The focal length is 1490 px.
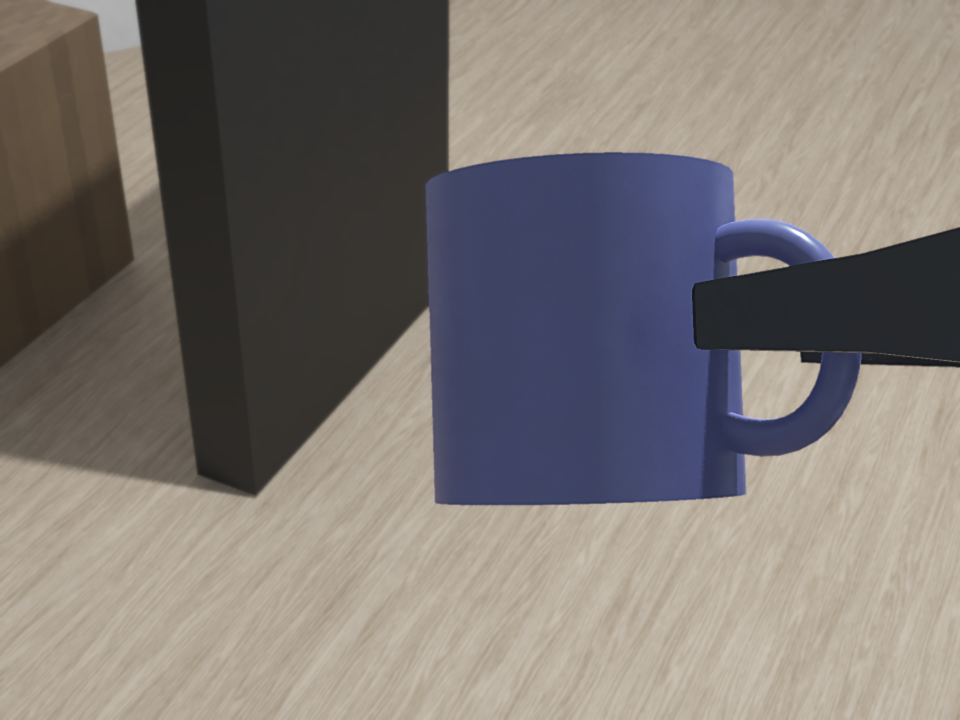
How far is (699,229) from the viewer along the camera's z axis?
393 mm

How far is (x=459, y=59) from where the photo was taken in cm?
251.9

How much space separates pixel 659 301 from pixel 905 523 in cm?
132.0

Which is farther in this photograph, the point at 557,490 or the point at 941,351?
the point at 557,490

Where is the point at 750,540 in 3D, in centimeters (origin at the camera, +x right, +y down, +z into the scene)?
(29.0, 19.4, 159.7)

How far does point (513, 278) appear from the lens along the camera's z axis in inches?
15.22

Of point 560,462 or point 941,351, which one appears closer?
point 941,351

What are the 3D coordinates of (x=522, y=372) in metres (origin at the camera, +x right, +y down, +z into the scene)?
(0.011, 0.003, 0.384)

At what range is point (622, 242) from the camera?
38.3cm

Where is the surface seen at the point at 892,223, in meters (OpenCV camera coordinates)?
(0.587, -0.194, 2.118)

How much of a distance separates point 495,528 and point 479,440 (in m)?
1.225

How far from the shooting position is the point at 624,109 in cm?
238.3

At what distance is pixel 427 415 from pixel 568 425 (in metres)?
1.381

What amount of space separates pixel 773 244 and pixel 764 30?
2.347m

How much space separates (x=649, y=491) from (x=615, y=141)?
1961 millimetres

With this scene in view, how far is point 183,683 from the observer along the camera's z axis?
1.427 metres

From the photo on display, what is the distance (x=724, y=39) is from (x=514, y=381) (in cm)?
232.2

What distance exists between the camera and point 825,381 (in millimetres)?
380

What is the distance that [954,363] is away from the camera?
420 millimetres

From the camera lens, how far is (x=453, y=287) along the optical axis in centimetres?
40.1
